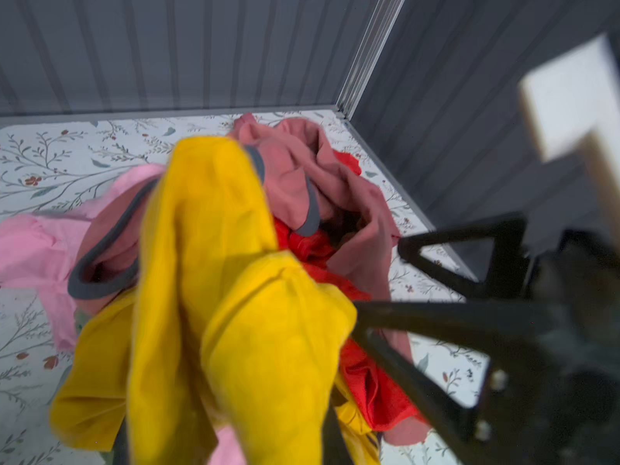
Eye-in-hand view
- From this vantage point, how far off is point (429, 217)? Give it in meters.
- 0.611 m or so.
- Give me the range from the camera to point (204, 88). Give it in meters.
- It's 0.499 m away.
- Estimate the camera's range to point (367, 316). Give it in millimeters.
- Depth: 122 mm.
